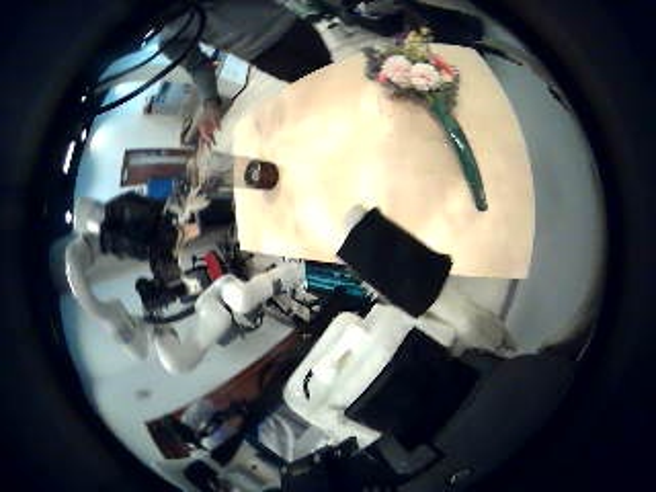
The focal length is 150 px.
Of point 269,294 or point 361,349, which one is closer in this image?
point 361,349

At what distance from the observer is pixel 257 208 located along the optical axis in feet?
2.24

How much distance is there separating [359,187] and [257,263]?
6.320ft

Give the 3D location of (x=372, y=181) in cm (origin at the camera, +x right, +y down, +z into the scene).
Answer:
(13.4, -16.9, 40.1)

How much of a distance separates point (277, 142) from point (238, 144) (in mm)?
343

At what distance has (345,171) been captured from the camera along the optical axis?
0.44 meters

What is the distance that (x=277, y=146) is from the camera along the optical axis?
555 millimetres

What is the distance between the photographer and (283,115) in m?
0.51

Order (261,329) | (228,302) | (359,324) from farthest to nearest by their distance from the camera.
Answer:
(261,329) → (228,302) → (359,324)

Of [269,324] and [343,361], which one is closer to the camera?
[343,361]

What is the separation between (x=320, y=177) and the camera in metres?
0.48

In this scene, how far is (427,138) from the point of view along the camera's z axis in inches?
11.74

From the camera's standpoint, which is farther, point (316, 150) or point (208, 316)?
point (316, 150)

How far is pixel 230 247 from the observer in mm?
2350

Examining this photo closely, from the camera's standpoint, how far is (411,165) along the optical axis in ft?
1.11

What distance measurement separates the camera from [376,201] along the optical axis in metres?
0.41

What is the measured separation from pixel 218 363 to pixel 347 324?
176.1 cm

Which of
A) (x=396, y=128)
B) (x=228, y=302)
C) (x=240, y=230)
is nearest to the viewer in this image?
(x=396, y=128)

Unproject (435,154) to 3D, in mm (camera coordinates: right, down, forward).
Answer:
(280, -219, 299)

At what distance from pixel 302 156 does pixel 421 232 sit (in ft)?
1.49

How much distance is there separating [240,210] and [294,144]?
0.46 metres

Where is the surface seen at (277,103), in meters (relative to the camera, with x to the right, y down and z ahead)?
(-0.203, -0.612, 0.515)

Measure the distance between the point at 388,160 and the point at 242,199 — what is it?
702 mm
